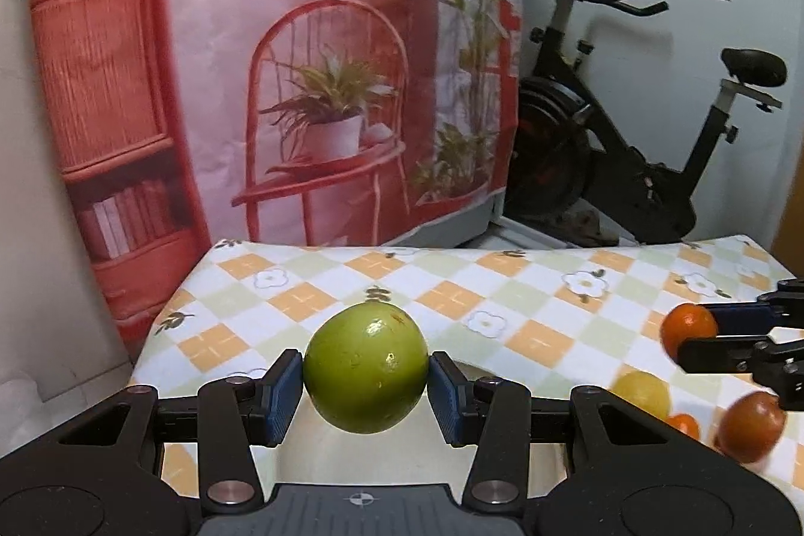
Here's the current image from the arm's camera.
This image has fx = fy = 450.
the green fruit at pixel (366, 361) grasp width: 4.3 cm.
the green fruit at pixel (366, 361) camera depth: 13.9 cm.
